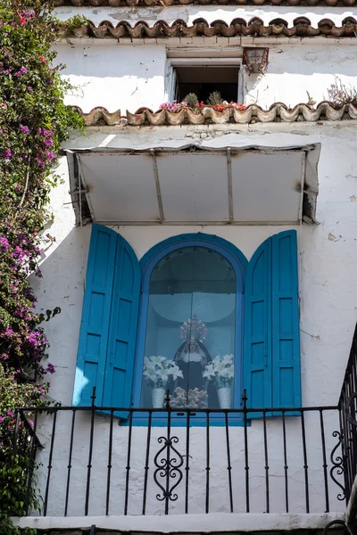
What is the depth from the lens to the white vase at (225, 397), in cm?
906.2
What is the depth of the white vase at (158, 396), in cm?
911.7
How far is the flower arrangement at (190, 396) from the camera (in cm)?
908.6
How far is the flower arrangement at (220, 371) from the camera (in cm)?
920.3
